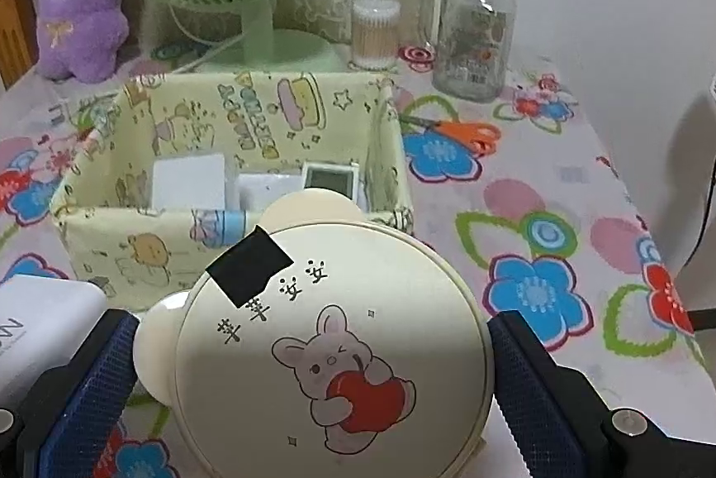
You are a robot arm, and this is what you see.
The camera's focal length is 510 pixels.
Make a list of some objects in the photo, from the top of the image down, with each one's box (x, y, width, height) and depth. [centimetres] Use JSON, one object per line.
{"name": "orange scissors", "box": [401, 116, 100, 41], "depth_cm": 46.5}
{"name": "small white box", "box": [150, 152, 80, 58], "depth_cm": 31.8}
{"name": "small white box", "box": [237, 173, 67, 40], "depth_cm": 39.8}

